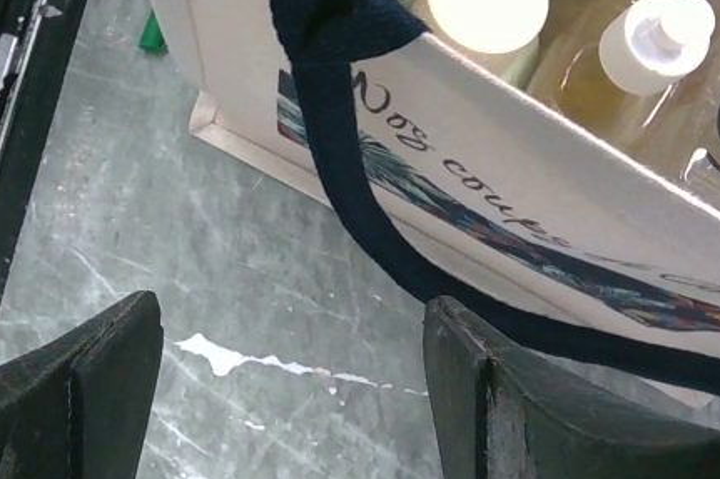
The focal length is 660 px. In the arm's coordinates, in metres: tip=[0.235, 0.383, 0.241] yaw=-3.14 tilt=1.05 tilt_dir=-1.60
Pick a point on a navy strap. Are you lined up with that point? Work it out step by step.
Navy strap: at (334, 14)
Going straight down, the gripper lands at: (288, 322)
Offset right in the picture ≈ 0.005 m
Offset up in the picture ≈ 0.061 m
Picture right, in the arm's axes = (cos(yaw), sin(yaw)) = (cos(-3.14), sin(-3.14)) = (-1.000, -0.002)
Picture up, in the arm's axes = (-sin(yaw), cos(yaw)) = (0.002, -1.000)
Move = offset right × picture right + offset up × picture up = 0.005 × (-1.000, -0.002) + 0.061 × (0.002, -1.000) = (-0.005, -0.061) m
Goal = tip + move = (0.235, 0.383) + (-0.005, -0.061) = (0.230, 0.322) m
Length of the move = √((-0.005)² + (-0.061)²) = 0.061 m
Lined up (within 0.02 m)? 0.061 ≥ 0.02, so no
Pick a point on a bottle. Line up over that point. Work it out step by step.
Bottle: at (607, 74)
Going straight down, the gripper lands at: (288, 322)
Offset right in the picture ≈ 0.113 m
Offset up in the picture ≈ 0.087 m
Picture right, in the arm's axes = (cos(yaw), sin(yaw)) = (cos(-3.14), sin(-3.14)) = (-1.000, -0.002)
Picture up, in the arm's axes = (-sin(yaw), cos(yaw)) = (0.002, -1.000)
Move = offset right × picture right + offset up × picture up = 0.113 × (-1.000, -0.002) + 0.087 × (0.002, -1.000) = (-0.113, -0.087) m
Goal = tip + move = (0.235, 0.383) + (-0.113, -0.087) = (0.122, 0.296) m
Length of the move = √((-0.113)² + (-0.087)²) = 0.143 m
Lined up before moving (within 0.02 m)? 0.143 ≥ 0.02, so no
